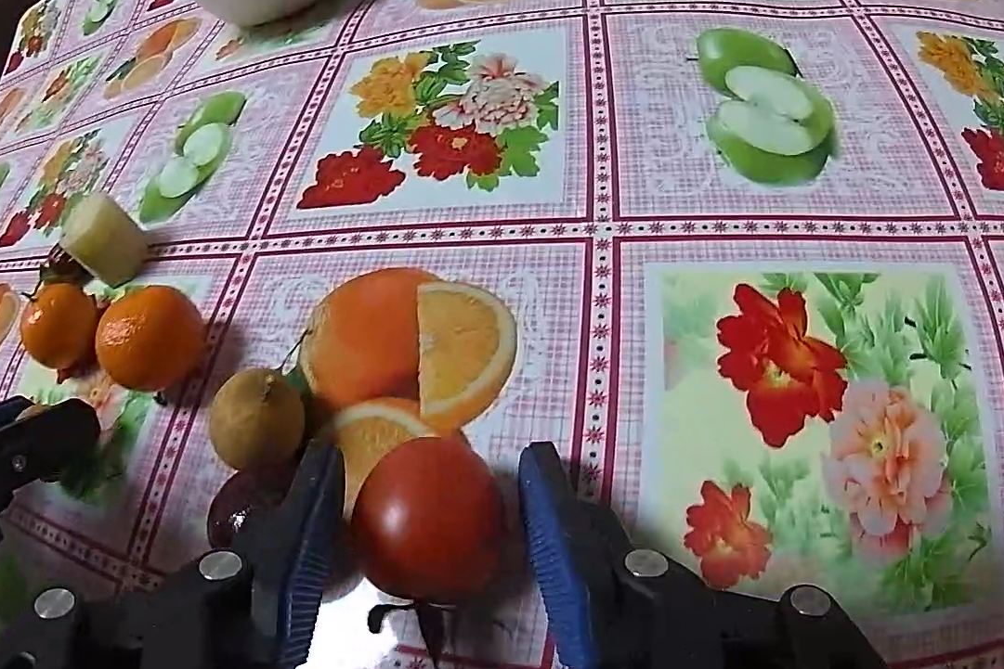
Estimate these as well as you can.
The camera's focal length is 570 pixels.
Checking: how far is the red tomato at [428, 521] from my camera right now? 10 cm
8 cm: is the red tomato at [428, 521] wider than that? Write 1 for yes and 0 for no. 0
